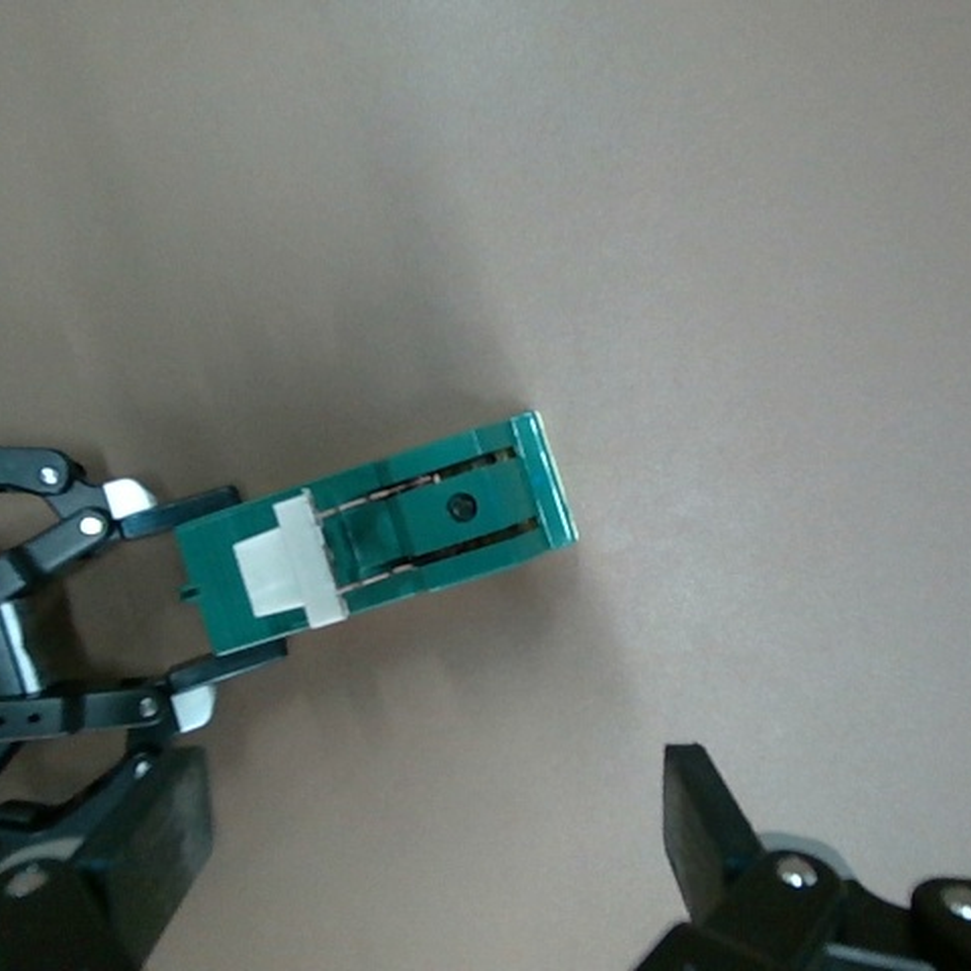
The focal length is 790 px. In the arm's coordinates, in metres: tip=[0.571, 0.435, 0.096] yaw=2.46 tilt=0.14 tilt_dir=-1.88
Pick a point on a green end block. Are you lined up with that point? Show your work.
Green end block: at (464, 506)
Going straight down, the gripper lands at: (467, 666)
Gap right in the image: about 0.004 m
Gap up in the image: about 0.056 m
Image right, in the arm's axes = (cos(yaw), sin(yaw)) = (cos(2.46), sin(2.46)) = (-0.777, 0.630)
Image up, in the arm's axes = (-sin(yaw), cos(yaw)) = (-0.630, -0.777)
Move = gap right * image right + gap up * image up = 0.004 * (-0.777, 0.630) + 0.056 * (-0.630, -0.777) = (-0.038, -0.041) m
Target = tip + move = (0.571, 0.435) + (-0.038, -0.041) = (0.533, 0.394) m
Length of the move = sqrt((-0.038)^2 + (-0.041)^2) = 0.056 m
Lined up (within 0.02 m)? 0.056 >= 0.02, so no
